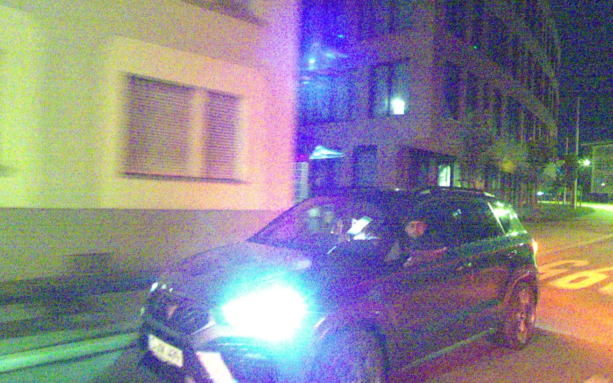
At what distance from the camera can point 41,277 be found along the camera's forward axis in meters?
6.65

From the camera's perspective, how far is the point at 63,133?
6.87 meters

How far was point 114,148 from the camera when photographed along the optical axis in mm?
7403

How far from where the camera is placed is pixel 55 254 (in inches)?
267

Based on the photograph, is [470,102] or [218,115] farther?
[470,102]

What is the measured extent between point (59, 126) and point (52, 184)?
834 mm

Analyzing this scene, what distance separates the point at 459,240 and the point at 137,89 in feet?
19.7

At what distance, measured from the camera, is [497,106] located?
3012cm

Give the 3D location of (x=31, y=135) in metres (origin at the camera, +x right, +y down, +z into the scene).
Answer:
(-4.00, -0.77, 6.60)

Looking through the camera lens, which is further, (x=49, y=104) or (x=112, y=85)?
(x=112, y=85)

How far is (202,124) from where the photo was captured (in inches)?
339

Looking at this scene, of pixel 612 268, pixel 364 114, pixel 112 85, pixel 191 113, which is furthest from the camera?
pixel 364 114

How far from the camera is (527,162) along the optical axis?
113 ft

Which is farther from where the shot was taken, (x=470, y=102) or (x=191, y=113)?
(x=470, y=102)

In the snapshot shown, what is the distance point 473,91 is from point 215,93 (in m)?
20.7

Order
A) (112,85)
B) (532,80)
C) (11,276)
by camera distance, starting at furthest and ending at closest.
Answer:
(532,80), (112,85), (11,276)

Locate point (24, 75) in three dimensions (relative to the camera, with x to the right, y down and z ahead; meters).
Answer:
(-4.04, -1.59, 6.52)

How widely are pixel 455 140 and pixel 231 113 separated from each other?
17833 mm

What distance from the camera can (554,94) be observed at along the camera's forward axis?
45.2 metres

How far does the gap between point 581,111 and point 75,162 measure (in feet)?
150

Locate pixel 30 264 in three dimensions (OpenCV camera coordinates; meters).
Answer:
(-3.97, 1.02, 6.54)

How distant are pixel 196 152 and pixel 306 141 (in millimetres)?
19572

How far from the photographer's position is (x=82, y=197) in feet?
23.2
